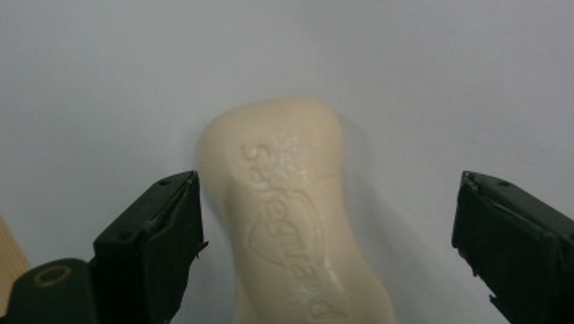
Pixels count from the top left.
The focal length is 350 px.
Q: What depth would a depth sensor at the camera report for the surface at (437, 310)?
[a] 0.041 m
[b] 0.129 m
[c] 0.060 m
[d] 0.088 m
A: b
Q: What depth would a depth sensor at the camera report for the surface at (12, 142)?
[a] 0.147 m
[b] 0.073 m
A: a
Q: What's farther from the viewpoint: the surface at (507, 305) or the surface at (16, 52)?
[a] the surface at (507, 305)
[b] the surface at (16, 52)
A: b
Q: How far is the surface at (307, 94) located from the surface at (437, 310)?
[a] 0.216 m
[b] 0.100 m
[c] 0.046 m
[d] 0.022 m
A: b
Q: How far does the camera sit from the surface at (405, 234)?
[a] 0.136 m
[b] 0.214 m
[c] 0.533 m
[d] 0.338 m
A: a
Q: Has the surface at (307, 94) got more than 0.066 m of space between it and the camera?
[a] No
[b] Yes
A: b
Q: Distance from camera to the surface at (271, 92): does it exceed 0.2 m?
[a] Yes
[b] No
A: b
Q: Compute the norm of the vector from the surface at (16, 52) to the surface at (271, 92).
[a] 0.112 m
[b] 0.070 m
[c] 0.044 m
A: a
